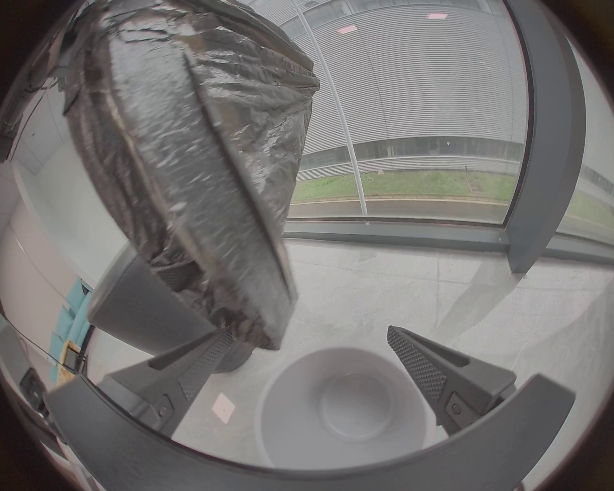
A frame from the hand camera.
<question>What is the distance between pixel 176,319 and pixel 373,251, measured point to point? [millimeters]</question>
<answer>600 millimeters</answer>
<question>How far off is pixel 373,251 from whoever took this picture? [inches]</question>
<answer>22.6 inches</answer>
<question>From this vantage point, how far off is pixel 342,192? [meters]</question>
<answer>0.585 meters</answer>
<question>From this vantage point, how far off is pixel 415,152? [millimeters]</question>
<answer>370 millimeters</answer>
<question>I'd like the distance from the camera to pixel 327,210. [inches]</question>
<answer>26.9 inches</answer>
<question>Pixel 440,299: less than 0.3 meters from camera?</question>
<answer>nope</answer>
